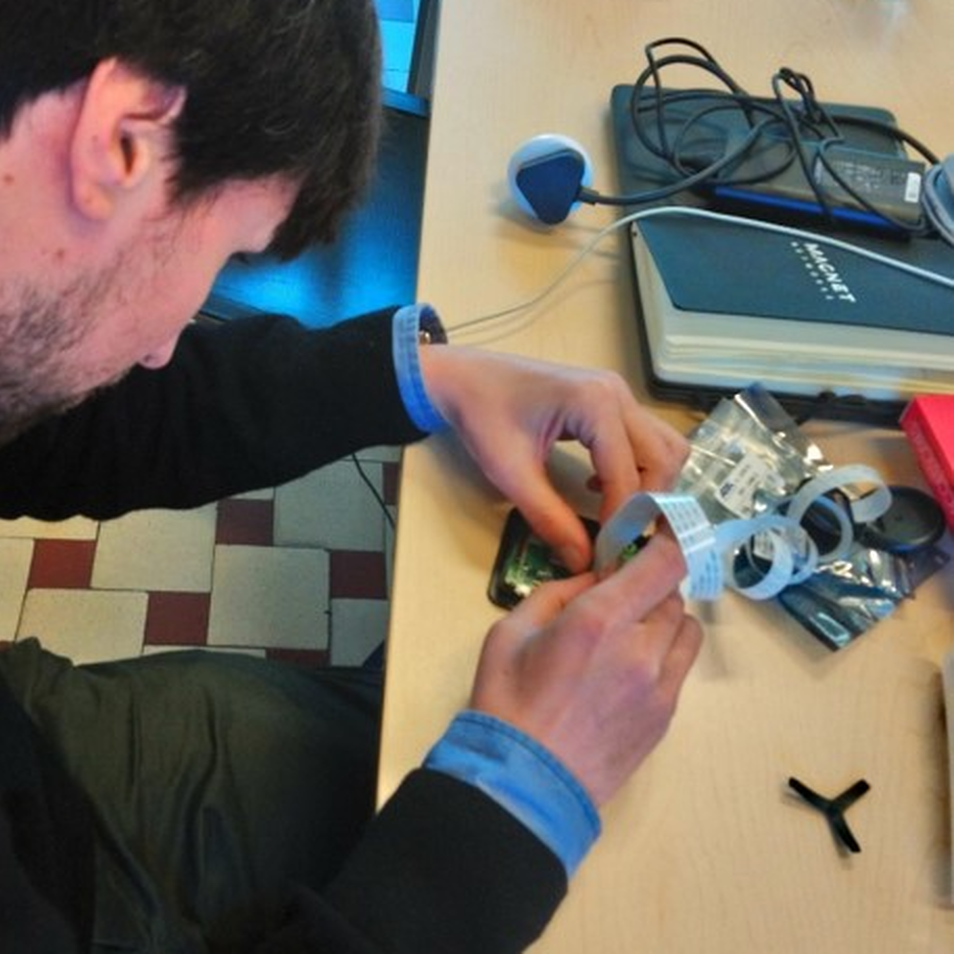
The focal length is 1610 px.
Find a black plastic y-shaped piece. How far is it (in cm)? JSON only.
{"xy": [833, 808], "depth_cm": 76.4}
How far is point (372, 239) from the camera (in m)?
1.257
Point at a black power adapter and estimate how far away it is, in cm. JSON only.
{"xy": [833, 184], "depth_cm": 97.9}
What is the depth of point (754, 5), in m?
1.184
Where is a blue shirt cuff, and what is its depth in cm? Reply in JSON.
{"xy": [520, 781], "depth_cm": 74.7}
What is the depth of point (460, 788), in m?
0.734
